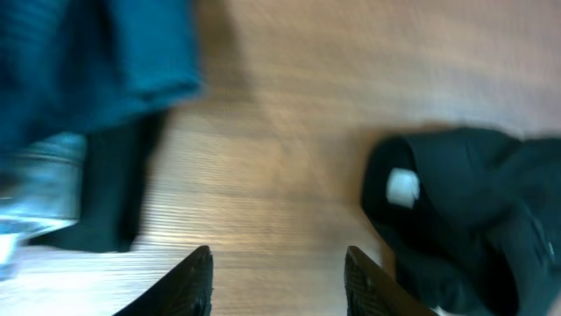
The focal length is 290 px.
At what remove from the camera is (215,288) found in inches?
10.11

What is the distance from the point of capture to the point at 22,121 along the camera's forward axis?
0.403 feet

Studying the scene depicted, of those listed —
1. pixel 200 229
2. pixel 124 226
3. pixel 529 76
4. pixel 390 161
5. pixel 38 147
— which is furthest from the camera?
pixel 529 76

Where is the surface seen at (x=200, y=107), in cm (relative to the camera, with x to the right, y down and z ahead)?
(-6.8, -4.3, 23.9)

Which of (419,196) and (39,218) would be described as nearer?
(39,218)

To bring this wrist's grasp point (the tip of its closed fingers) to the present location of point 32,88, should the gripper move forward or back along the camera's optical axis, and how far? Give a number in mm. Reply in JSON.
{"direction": "forward", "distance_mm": 30}

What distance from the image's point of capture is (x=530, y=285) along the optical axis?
23.0cm

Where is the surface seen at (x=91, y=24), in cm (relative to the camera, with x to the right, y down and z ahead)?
(-9.9, -7.0, 14.6)

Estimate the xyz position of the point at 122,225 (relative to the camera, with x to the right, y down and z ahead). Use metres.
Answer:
(-0.118, 0.049, 0.210)

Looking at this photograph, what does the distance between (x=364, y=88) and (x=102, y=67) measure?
21.2cm

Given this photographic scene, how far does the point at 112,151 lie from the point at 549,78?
44.6 centimetres

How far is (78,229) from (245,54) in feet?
0.608

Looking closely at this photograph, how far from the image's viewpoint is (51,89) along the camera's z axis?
0.433 ft

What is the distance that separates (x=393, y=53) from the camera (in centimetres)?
27.3

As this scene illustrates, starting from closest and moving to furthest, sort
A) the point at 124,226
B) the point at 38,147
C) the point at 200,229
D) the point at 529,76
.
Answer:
the point at 38,147 → the point at 124,226 → the point at 200,229 → the point at 529,76

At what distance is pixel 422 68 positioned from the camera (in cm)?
28.2

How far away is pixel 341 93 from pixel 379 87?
0.130 feet

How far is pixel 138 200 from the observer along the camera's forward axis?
0.745 feet

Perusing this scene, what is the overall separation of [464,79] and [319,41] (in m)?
0.163

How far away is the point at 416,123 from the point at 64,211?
304 millimetres

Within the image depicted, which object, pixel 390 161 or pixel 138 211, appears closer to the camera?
pixel 138 211

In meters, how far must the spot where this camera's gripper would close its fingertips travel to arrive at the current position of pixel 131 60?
0.135

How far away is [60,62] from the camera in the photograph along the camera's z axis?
13.5 cm

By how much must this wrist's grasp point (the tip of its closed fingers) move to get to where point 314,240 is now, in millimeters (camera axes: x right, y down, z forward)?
(33, 44, 179)

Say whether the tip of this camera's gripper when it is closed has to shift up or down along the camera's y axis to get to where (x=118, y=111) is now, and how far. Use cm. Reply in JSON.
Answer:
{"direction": "up", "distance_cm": 6.2}

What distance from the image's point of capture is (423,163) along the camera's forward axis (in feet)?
0.852

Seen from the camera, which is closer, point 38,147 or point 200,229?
point 38,147
